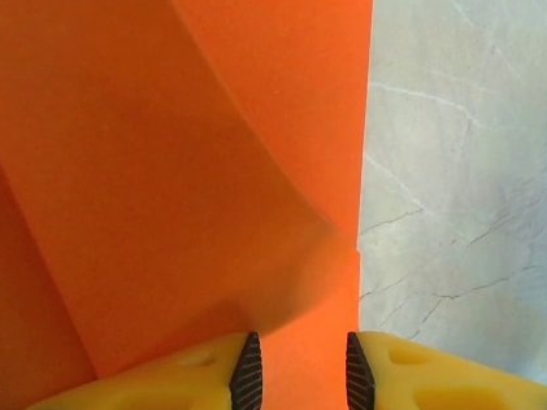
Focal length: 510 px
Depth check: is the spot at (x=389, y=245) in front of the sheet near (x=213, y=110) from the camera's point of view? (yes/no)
no
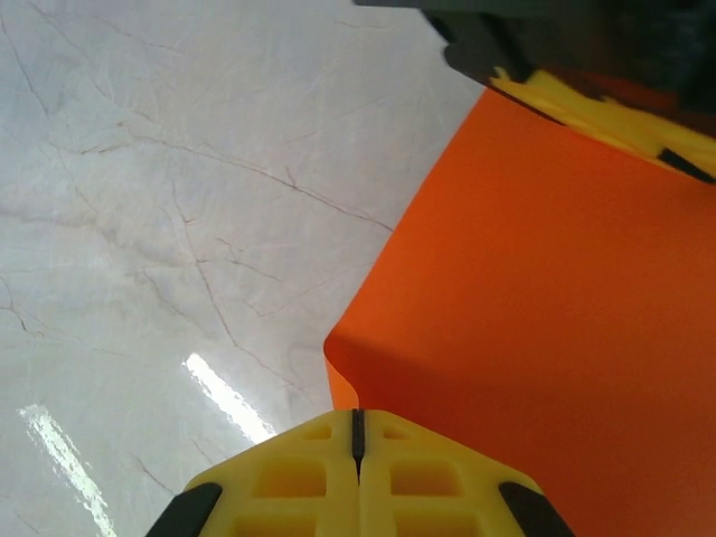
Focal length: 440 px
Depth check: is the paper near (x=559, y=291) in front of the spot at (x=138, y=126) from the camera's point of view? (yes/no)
yes
